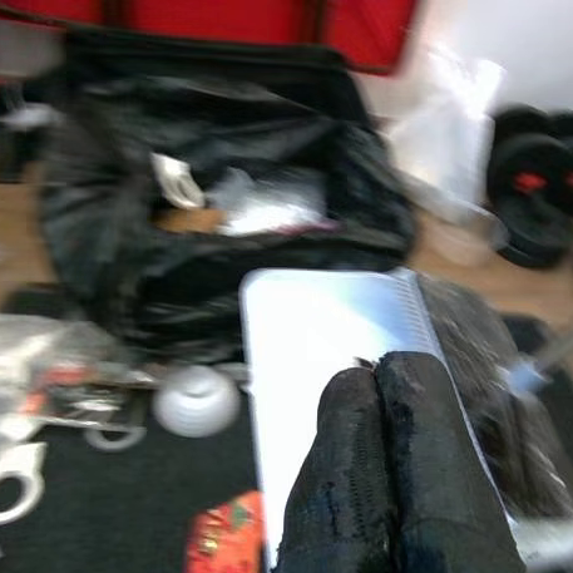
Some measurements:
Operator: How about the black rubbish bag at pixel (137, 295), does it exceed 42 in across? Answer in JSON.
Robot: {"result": false}
